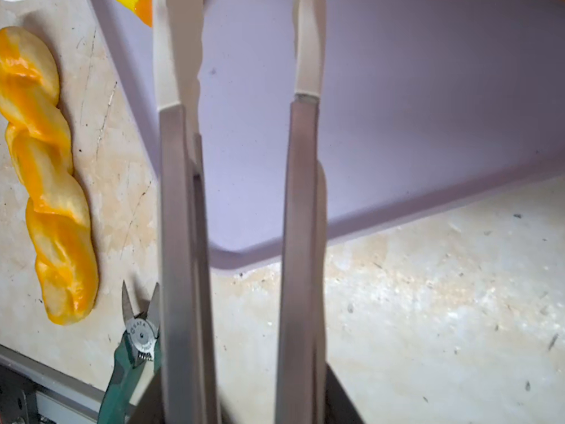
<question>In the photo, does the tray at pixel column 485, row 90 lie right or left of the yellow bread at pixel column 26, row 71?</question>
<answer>right</answer>
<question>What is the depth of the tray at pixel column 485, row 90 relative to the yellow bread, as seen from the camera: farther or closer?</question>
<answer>closer</answer>
